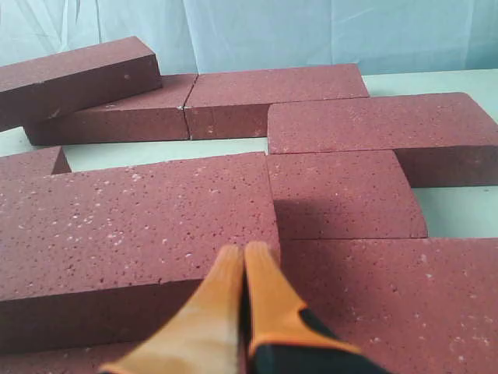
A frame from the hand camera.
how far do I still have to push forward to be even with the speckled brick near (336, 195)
20.0 cm
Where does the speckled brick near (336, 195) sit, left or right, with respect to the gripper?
right
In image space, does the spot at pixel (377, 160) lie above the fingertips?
yes
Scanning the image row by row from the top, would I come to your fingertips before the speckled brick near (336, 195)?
no
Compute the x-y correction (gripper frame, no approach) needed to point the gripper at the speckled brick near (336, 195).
right 7.9 cm, then down 6.3 cm
